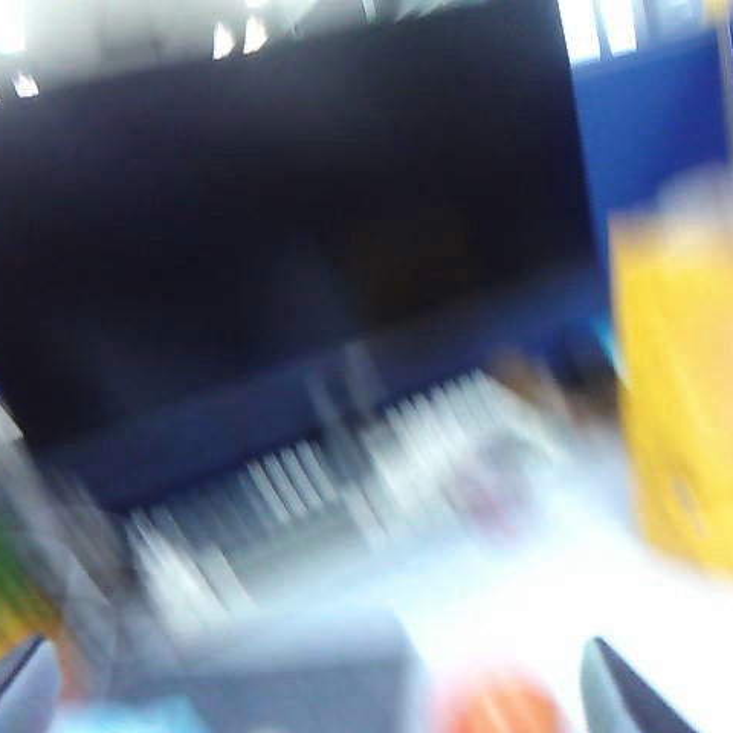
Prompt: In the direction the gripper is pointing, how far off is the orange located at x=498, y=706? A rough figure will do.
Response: Roughly 17 cm.

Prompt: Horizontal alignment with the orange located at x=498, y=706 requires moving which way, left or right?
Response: Right, judging by the image.

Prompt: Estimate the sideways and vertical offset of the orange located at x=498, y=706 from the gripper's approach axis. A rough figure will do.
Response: You'd move 7 cm to the right and 26 cm down.

